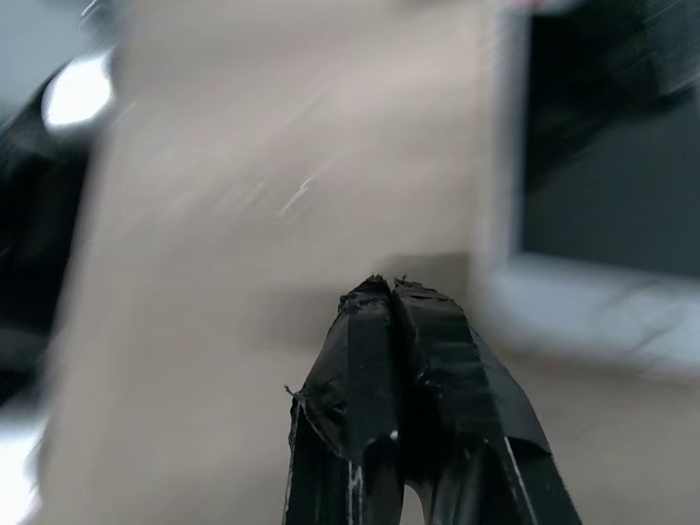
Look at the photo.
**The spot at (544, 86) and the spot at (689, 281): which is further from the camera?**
The spot at (544, 86).

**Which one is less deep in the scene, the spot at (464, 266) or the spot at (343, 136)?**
The spot at (464, 266).

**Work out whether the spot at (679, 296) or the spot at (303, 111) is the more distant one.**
The spot at (303, 111).

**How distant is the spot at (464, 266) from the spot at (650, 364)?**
41 millimetres.

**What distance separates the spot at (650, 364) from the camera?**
84 millimetres.

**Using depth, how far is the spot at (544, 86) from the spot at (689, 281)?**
59 millimetres.

